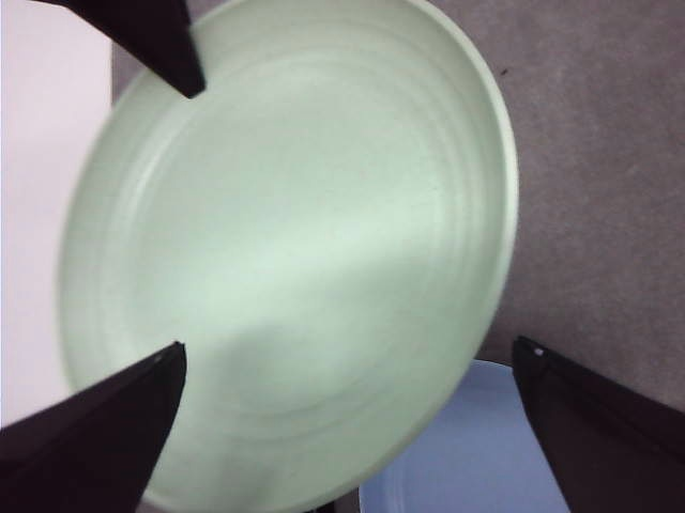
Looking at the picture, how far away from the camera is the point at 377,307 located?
166 millimetres

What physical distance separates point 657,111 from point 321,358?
10.65 inches

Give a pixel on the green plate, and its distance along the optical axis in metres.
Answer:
[288, 245], 0.191 metres

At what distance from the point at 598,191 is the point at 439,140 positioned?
208mm

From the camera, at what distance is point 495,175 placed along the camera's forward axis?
0.136m

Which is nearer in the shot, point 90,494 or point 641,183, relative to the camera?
point 90,494

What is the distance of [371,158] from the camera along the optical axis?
0.179 metres

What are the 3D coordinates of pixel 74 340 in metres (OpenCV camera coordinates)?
(-0.110, 0.033, 0.194)

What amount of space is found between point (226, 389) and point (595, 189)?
266 millimetres

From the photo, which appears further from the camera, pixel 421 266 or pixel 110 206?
pixel 110 206

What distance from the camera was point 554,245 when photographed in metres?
0.333

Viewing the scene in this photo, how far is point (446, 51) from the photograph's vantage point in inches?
5.88

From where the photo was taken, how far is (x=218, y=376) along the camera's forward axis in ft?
0.607

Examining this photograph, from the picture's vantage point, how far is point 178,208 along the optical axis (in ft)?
0.701

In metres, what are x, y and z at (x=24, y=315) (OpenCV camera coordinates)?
(-0.442, 0.079, 0.662)

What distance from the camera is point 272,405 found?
17.2 centimetres

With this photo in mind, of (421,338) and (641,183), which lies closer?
(421,338)

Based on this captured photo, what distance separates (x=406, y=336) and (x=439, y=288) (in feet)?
0.062
